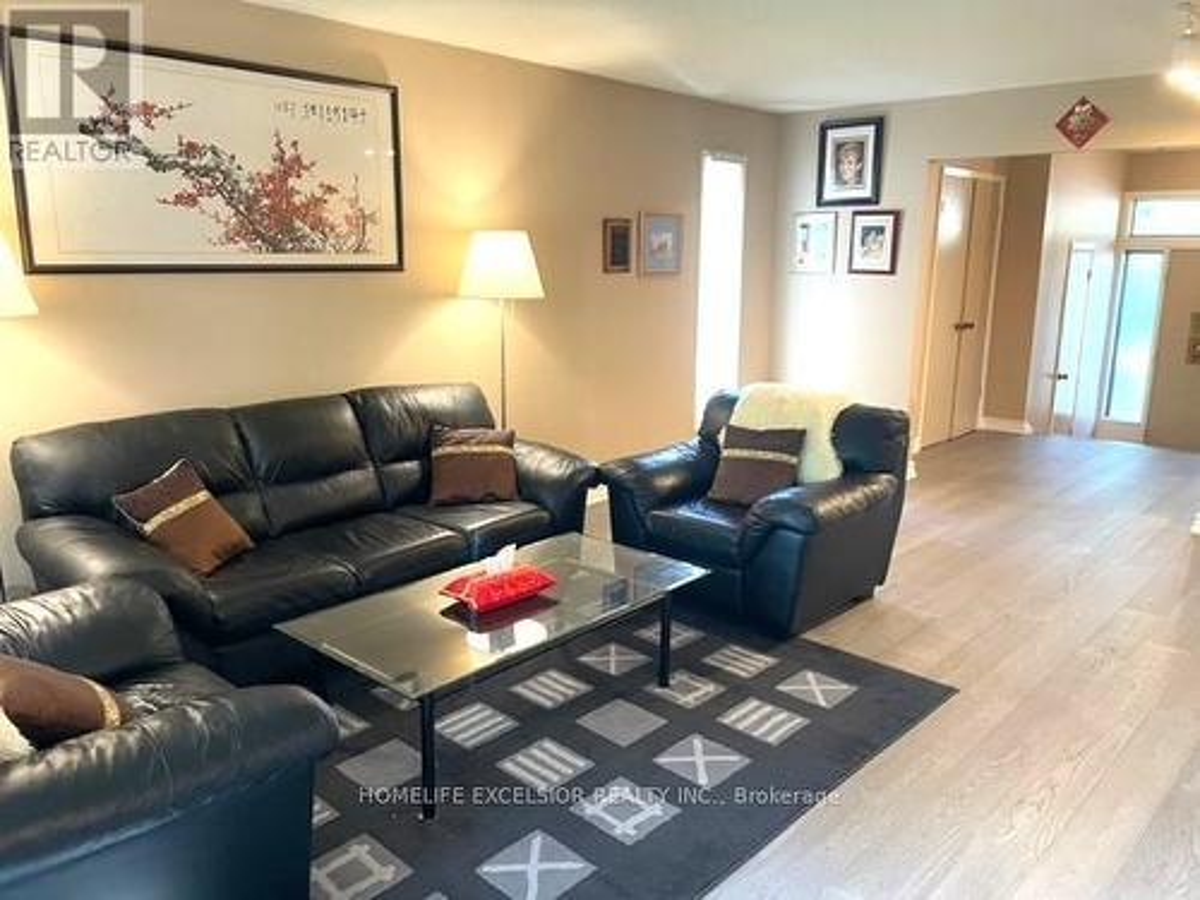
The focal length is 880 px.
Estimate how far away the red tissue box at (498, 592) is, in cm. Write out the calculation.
Opposite edges: (442, 595), (548, 573)
Real size ~ 34.2 cm
Size in the image = sqrt((548 - 442)**2 + (595 - 573)**2) = 108 px
Distance from the camera = focal length * real size / size in the image = 880 * 34.2 / 108 = 278.7 cm
